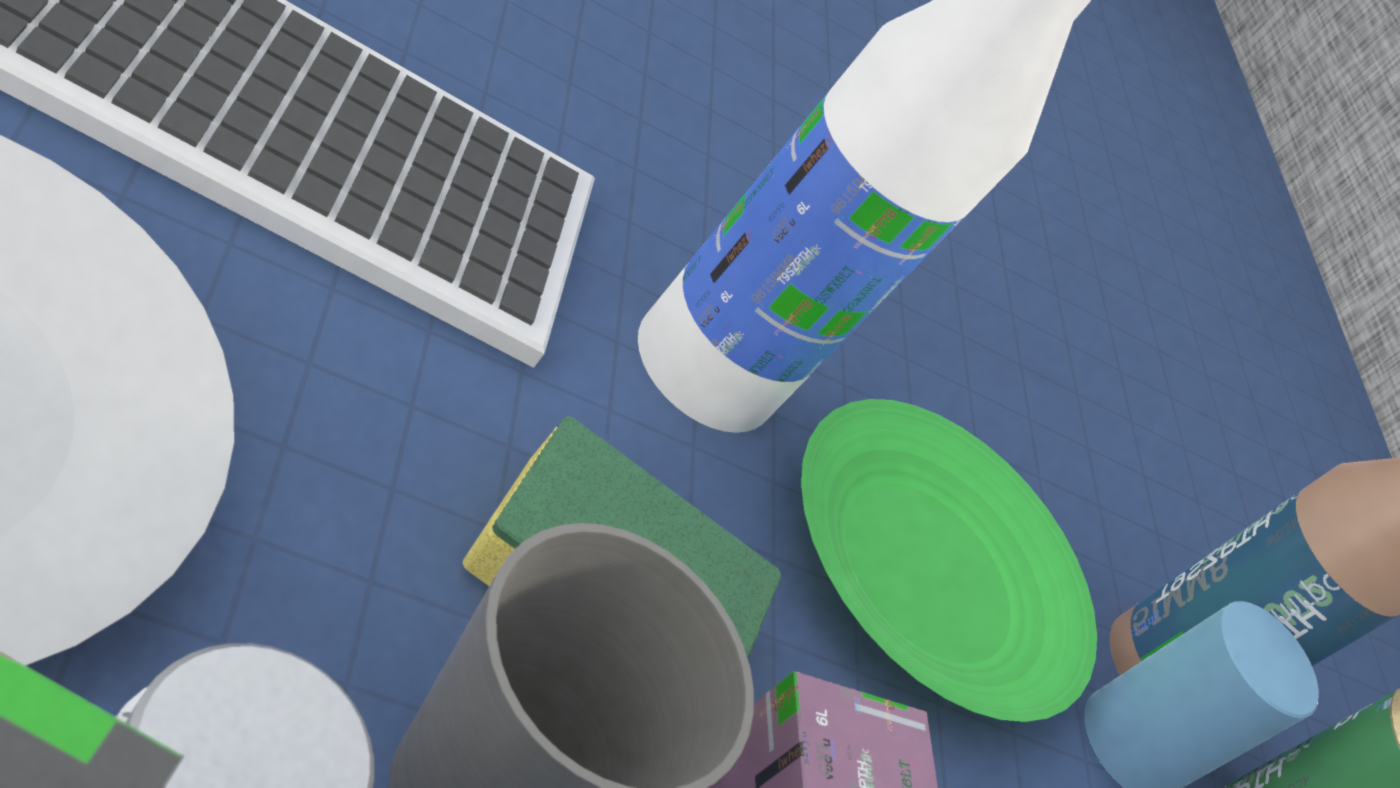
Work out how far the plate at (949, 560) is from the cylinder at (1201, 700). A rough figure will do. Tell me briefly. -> The distance is about 13 centimetres.
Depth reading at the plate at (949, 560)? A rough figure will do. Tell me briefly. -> The plate at (949, 560) sits about 71 centimetres away.
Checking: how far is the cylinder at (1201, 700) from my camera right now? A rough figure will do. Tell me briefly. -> The camera is 64 centimetres from the cylinder at (1201, 700).
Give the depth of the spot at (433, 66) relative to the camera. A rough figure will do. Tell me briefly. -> Roughly 73 centimetres.
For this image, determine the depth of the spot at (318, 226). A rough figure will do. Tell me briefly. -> I'd say 60 centimetres.
